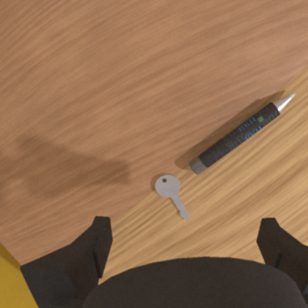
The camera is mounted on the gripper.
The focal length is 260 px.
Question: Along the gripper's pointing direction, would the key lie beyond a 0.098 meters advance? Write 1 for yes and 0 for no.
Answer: 0

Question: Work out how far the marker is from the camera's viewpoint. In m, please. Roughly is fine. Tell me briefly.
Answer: Estimated at 0.19 meters.

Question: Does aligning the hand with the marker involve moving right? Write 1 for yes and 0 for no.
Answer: 1

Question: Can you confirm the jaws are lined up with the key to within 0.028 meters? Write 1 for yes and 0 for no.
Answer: 1

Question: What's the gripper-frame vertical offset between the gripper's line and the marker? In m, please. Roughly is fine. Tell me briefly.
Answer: Approximately 0.04 meters up.

